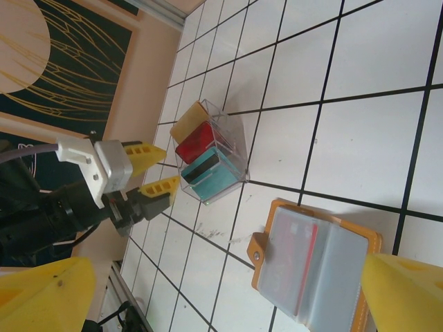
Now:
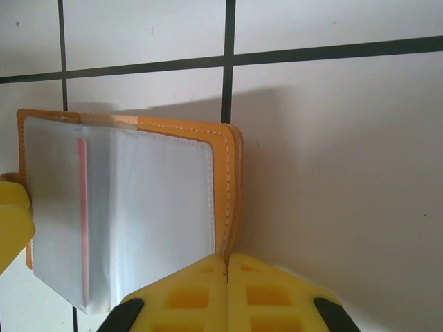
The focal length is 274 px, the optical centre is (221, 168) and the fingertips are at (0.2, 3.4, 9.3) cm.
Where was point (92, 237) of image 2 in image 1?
[309, 277]
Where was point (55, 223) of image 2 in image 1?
[284, 266]
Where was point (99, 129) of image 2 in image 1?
[324, 222]
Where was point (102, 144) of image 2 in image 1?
[324, 230]
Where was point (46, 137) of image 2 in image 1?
[291, 219]
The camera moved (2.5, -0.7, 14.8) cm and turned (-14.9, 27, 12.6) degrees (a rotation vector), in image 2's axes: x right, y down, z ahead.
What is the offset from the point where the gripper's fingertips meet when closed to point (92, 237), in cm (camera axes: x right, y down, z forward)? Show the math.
Match in image 1: (309, 277)
Lens distortion: small
With the camera's turn undone = (309, 277) rotated by (14.9, -27, -12.6) degrees = (188, 191)
Shift in x = 188 − 92 = 96 px
Pixels from centre = 188 − 221 = -33 px
Depth = (focal length × move right − pixels from centre × move ahead) / shift = (274 × 2.5 − (-33) × 14.8) / 96 = (685 − (-488.4)) / 96 = 1173.4 / 96 = 12.2 cm
Right of the camera = (x − centre x) × depth / focal length = (92 − 221) × 12.2 / 274 = -5.7 cm
Down from the camera = (y − centre y) × depth / focal length = (237 − 168) × 12.2 / 274 = 3.1 cm
From the fingertips = (right, down, depth) − fingertips = (-5.7, 3.1, 12.2) − (0.2, 3.4, 9.3) = (-5.9, -0.3, 2.9) cm
Between the fingers? no
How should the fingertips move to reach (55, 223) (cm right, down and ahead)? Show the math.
Match in image 1: (284, 266)
Lens distortion: small
With the camera's turn undone = (284, 266) rotated by (14.9, -27, -12.6) degrees = (164, 189)
Shift in x = 164 − 55 = 109 px
Pixels from centre = 164 − 221 = -57 px
Depth = (focal length × move right − pixels from centre × move ahead) / shift = (274 × 2.5 − (-57) × 14.8) / 109 = (685 − (-843.6)) / 109 = 1528.6 / 109 = 14.0 cm
Right of the camera = (x − centre x) × depth / focal length = (55 − 221) × 14.0 / 274 = -8.5 cm
Down from the camera = (y − centre y) × depth / focal length = (223 − 168) × 14.0 / 274 = 2.8 cm
From the fingertips = (right, down, depth) − fingertips = (-8.5, 2.8, 14.0) − (0.2, 3.4, 9.3) = (-8.7, -0.6, 4.7) cm
Between the fingers? no
